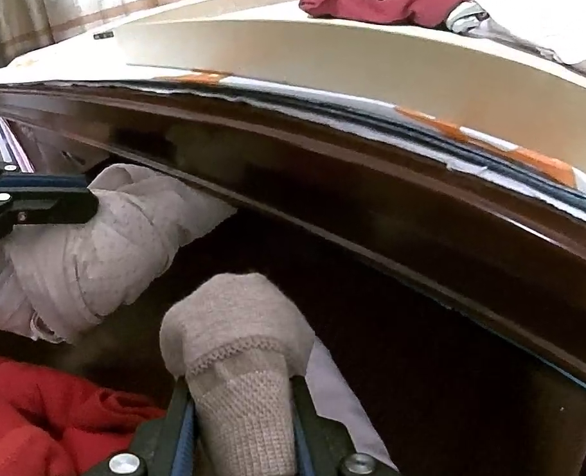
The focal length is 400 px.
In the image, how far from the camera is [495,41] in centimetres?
28.9

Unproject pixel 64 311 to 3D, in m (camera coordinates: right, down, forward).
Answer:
(-0.115, 0.035, 0.171)

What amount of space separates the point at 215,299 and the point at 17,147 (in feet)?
2.001

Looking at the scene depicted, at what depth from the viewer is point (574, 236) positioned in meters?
0.100

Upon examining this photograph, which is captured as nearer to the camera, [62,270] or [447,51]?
[447,51]

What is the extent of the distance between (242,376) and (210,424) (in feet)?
0.050

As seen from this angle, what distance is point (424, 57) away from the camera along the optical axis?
12.7 cm

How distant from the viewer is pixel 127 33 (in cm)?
23.0

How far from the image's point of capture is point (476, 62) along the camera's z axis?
0.114 m

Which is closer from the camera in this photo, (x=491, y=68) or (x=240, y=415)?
(x=240, y=415)

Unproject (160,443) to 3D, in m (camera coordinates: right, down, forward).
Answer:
(-0.028, 0.044, 0.073)

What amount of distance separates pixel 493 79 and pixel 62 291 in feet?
0.676

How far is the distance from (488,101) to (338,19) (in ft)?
0.894

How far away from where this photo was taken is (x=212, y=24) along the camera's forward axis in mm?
182

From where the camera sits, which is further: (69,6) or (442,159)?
(69,6)

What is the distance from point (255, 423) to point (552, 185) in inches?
4.55

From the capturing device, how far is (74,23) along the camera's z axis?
1.031 meters

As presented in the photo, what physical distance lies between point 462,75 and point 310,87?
0.072 meters

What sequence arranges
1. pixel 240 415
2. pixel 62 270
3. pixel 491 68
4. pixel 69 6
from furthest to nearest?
pixel 69 6
pixel 62 270
pixel 491 68
pixel 240 415

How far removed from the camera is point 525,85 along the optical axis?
106 millimetres

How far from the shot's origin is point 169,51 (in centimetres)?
21.8

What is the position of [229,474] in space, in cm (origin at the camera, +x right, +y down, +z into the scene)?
(-1.3, 5.4, 7.8)

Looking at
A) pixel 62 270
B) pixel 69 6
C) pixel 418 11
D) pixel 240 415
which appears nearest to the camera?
pixel 240 415
